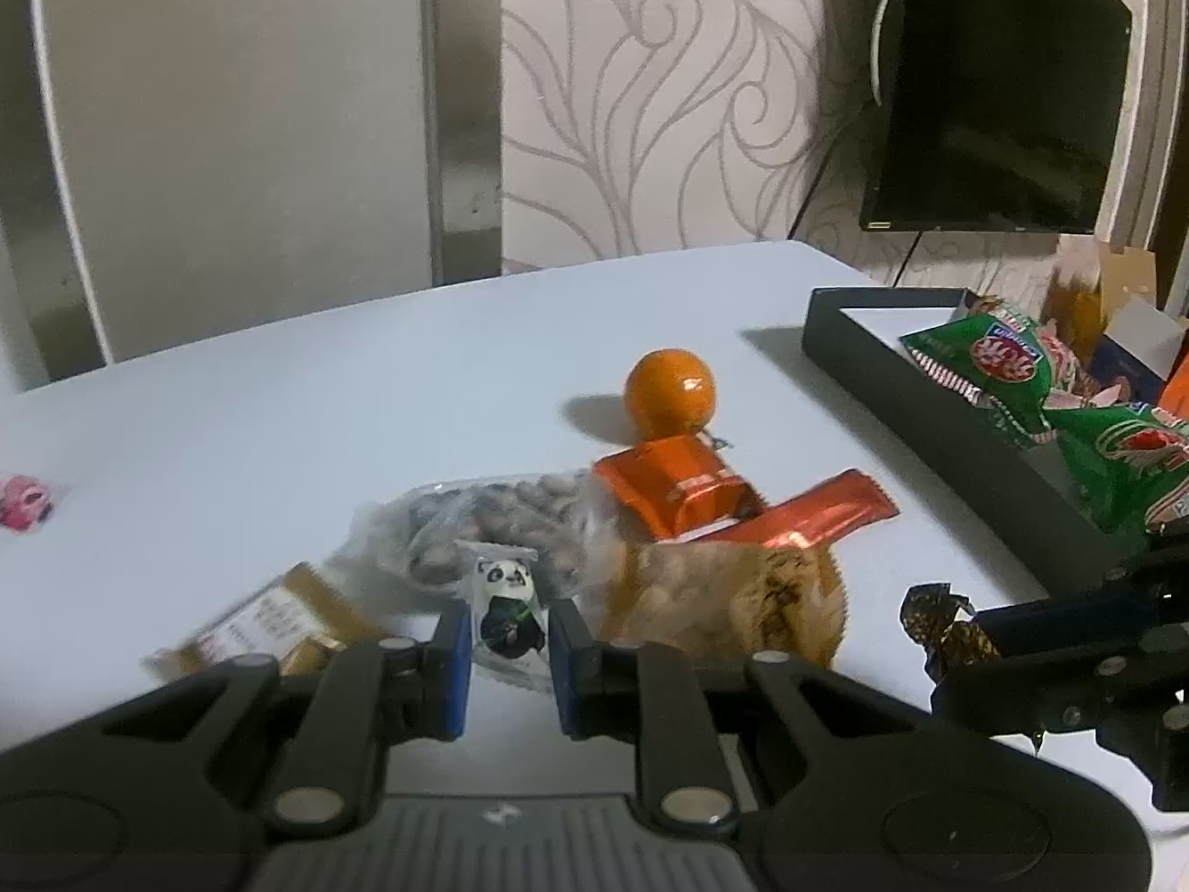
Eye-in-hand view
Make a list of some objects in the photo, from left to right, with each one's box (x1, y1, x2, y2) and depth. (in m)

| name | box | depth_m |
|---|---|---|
| brown snack packet | [147, 562, 386, 681] | 0.193 |
| clear bag of nuts | [363, 471, 611, 600] | 0.218 |
| panda candy | [470, 556, 549, 688] | 0.150 |
| orange snack packet | [593, 434, 761, 540] | 0.254 |
| clear bag of nuts | [600, 542, 846, 667] | 0.196 |
| orange fruit | [623, 348, 716, 440] | 0.289 |
| orange snack packet | [698, 470, 899, 550] | 0.261 |
| black box | [802, 287, 1141, 595] | 0.232 |
| green snack bag | [901, 303, 1055, 446] | 0.288 |

